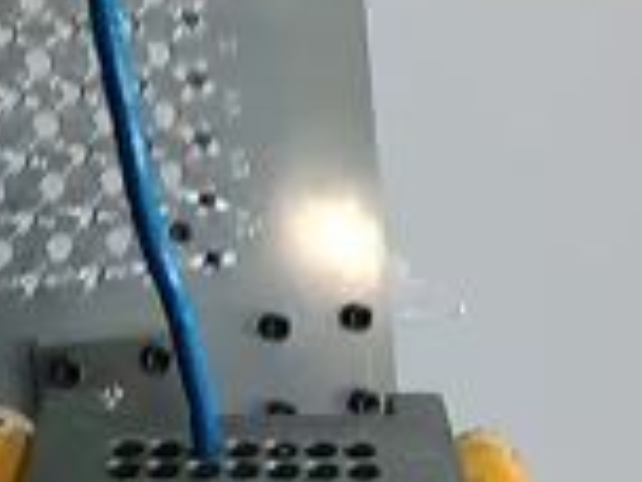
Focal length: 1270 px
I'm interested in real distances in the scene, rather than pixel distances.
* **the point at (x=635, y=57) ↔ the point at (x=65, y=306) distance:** 87.1 centimetres
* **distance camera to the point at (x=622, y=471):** 117.4 centimetres
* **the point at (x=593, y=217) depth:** 115.7 centimetres
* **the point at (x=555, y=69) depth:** 115.3 centimetres
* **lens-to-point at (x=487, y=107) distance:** 113.1 centimetres
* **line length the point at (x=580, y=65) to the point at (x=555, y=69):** 2.5 centimetres
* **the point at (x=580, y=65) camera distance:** 116.1 centimetres
